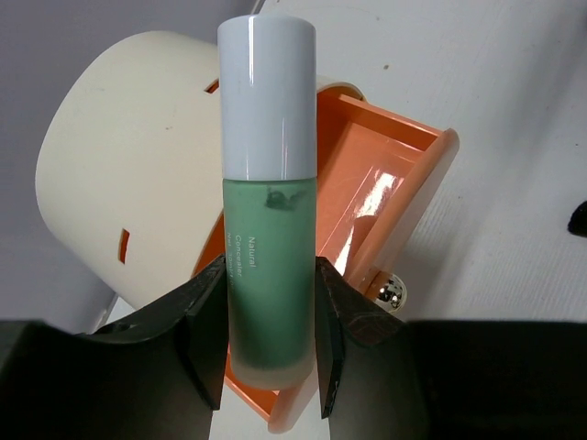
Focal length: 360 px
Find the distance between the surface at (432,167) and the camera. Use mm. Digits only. 173
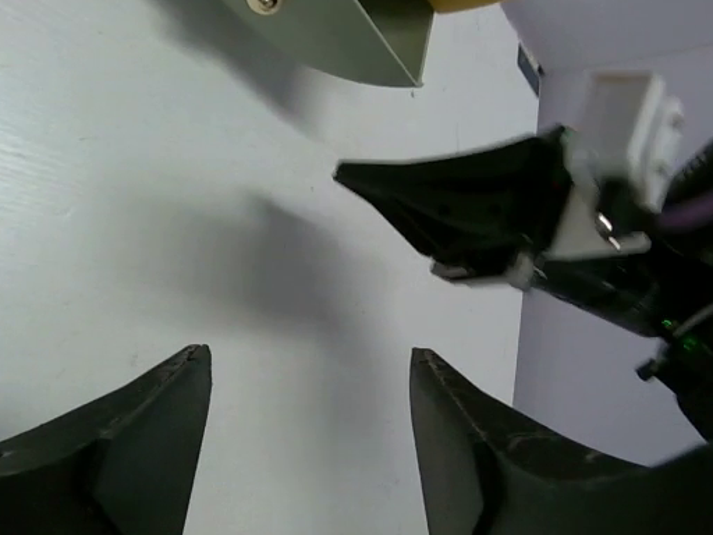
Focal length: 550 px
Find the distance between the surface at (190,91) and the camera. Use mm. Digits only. 318
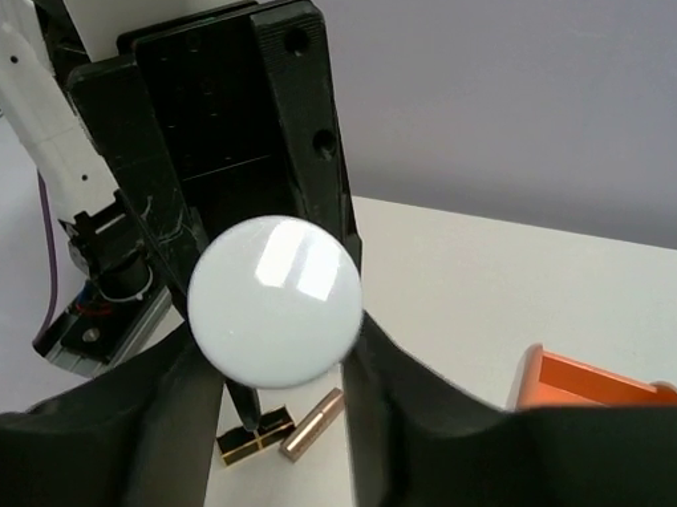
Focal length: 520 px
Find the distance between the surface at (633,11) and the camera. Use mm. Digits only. 549
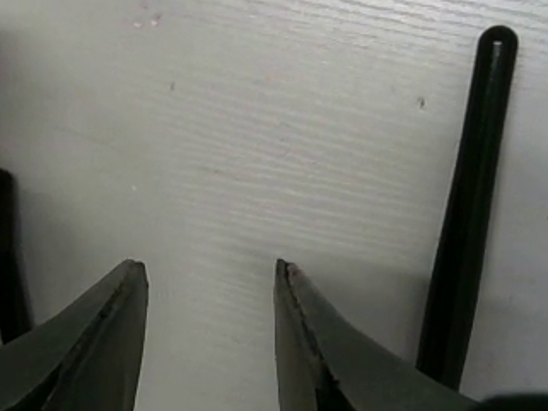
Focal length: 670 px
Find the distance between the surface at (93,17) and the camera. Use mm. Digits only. 228
